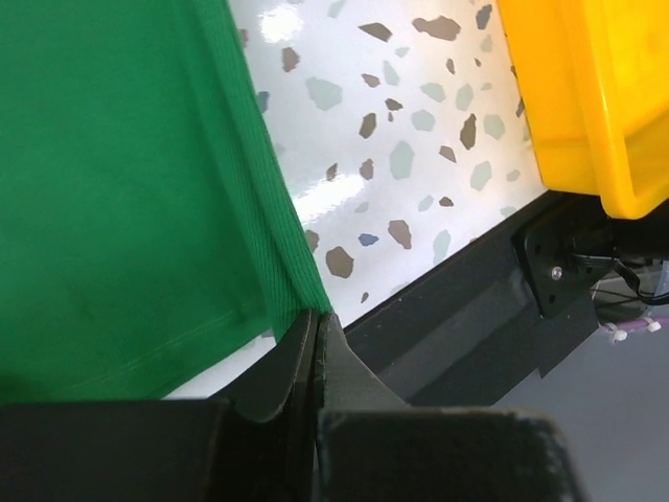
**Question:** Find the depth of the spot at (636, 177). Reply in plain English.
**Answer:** The z-distance from the camera to the spot at (636, 177) is 24.1 centimetres.

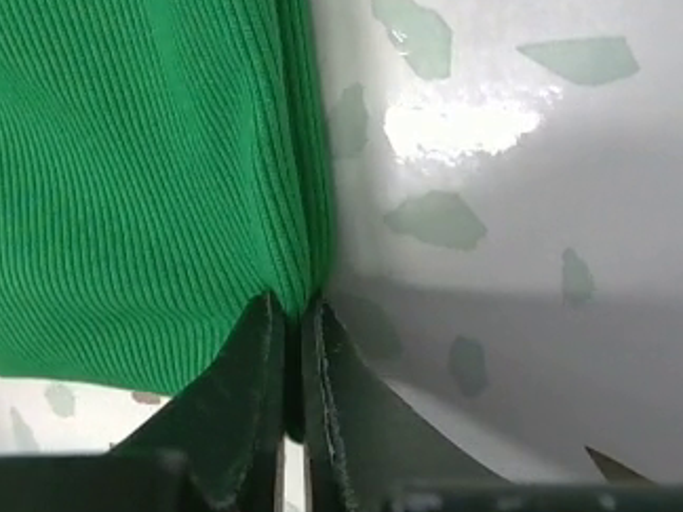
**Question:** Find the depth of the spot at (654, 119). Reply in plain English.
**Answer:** The z-distance from the camera to the spot at (654, 119) is 10.6 centimetres.

